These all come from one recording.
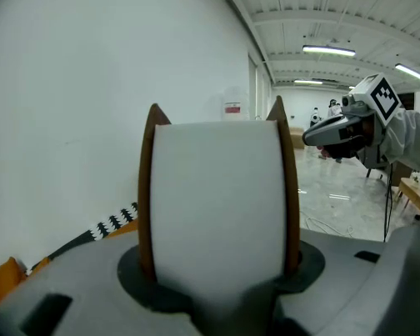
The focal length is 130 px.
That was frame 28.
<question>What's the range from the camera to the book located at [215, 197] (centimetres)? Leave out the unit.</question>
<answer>6.8</answer>
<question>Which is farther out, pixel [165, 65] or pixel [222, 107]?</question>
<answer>pixel [222, 107]</answer>
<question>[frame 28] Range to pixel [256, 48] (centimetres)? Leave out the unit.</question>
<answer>204.5</answer>
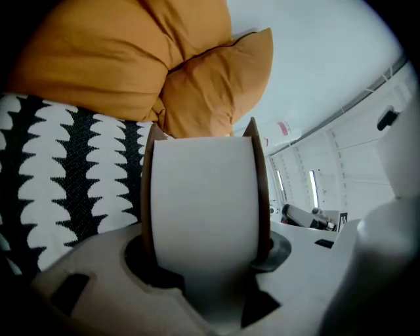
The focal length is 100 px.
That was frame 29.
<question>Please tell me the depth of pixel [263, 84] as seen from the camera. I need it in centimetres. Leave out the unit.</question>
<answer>28.6</answer>
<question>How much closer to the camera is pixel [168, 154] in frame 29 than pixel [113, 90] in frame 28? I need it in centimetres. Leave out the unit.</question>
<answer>35.9</answer>
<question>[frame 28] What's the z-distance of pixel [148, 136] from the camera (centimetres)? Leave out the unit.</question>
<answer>7.4</answer>
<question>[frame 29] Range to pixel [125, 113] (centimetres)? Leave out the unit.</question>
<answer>9.7</answer>
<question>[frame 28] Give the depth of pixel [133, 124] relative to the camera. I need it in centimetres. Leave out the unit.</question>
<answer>55.0</answer>
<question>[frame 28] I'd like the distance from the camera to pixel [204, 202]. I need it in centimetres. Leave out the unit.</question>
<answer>6.8</answer>
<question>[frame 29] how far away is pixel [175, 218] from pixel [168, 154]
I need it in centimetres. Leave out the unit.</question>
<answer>4.6</answer>
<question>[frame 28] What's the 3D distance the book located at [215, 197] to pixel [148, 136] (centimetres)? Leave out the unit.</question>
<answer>5.6</answer>
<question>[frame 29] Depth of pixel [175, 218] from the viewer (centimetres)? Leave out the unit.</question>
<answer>6.1</answer>
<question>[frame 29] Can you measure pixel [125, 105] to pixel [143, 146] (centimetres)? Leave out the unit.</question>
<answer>6.2</answer>
